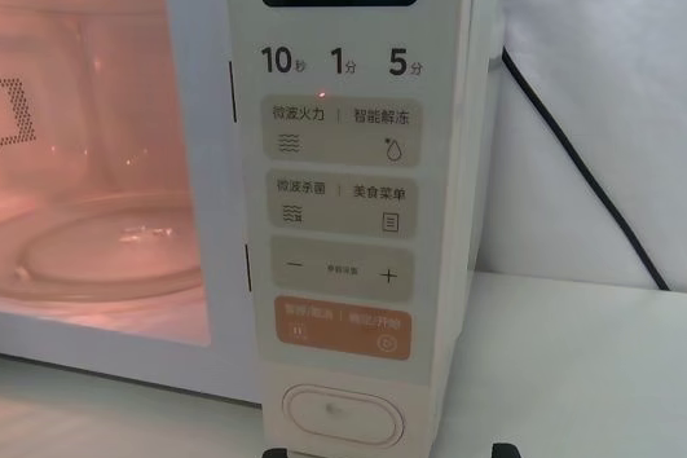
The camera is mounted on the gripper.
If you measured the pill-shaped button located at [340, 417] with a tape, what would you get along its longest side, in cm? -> The span of the pill-shaped button located at [340, 417] along its longest direction is 5.7 centimetres.
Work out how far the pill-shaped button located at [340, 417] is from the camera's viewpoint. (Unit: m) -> The z-distance from the camera to the pill-shaped button located at [340, 417] is 0.234 metres.
